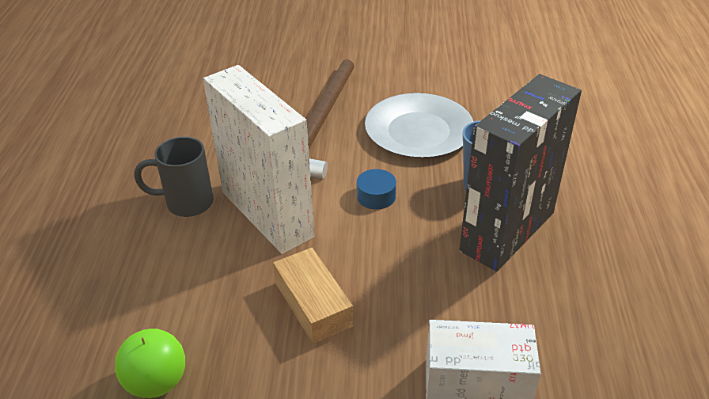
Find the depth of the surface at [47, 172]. 115.6 centimetres.
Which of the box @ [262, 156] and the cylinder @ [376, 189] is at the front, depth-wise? The box.
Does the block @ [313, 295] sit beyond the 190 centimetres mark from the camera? No.
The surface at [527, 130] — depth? 86.4 centimetres.
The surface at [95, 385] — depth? 85.6 centimetres.
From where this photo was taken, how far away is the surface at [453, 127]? 122.0 centimetres.
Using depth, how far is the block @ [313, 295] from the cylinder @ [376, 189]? 22.8 centimetres.
